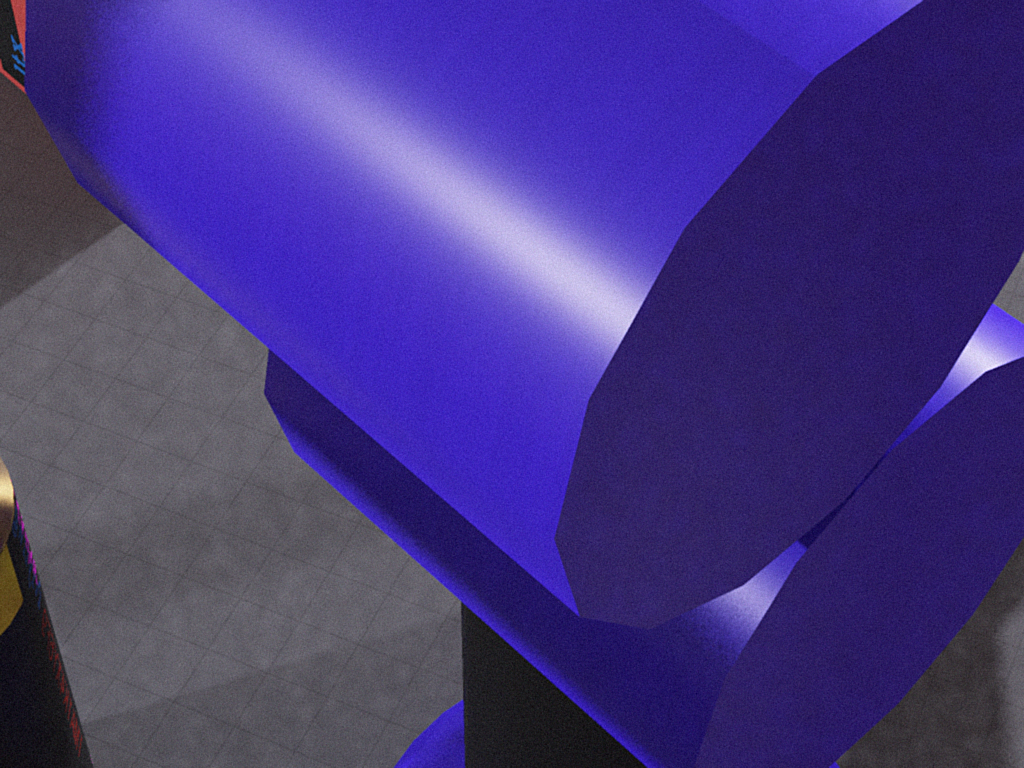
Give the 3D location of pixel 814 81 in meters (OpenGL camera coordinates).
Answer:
(0.029, 0.029, -0.202)

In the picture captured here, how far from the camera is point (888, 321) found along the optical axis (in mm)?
251

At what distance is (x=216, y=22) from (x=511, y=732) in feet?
0.558

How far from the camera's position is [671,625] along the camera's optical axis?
28.7 cm

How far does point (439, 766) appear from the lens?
472 millimetres

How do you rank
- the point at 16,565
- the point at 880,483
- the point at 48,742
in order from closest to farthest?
the point at 880,483
the point at 16,565
the point at 48,742

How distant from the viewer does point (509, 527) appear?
0.231 m

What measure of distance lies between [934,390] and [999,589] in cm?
28.4

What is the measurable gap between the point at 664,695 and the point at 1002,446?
64 millimetres

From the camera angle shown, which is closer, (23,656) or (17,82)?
(23,656)

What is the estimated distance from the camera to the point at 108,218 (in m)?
0.632

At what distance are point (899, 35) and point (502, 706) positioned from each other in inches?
7.27

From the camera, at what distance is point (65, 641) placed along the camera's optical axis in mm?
534

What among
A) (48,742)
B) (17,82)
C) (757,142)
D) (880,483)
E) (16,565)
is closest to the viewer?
(757,142)

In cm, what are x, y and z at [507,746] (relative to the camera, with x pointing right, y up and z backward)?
(-0.1, -6.4, -37.3)

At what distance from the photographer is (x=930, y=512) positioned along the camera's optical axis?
0.305m

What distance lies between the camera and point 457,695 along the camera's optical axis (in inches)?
20.66

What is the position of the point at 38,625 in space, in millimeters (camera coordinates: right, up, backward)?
(-94, -48, -421)

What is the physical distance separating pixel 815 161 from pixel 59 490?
1.273 feet

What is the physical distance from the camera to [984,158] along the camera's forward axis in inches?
9.57

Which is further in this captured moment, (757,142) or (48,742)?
(48,742)

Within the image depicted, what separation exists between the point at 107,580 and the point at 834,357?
1.107 feet

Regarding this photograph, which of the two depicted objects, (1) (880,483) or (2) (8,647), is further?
(2) (8,647)
